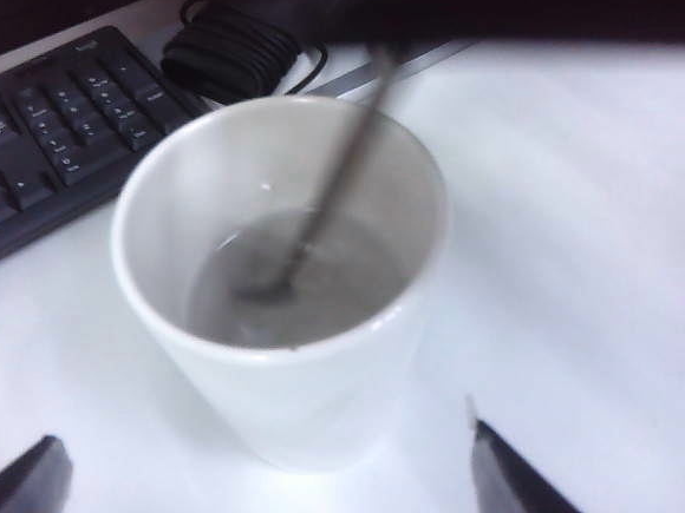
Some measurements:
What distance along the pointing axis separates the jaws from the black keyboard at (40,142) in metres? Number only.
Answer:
0.219
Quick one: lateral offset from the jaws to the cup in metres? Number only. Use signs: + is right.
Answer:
0.007
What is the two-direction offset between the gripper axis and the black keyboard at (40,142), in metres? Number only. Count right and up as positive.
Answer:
-0.146, -0.022
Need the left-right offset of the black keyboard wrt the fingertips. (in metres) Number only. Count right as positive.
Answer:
-0.146
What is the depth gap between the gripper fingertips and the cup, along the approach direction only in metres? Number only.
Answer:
0.032
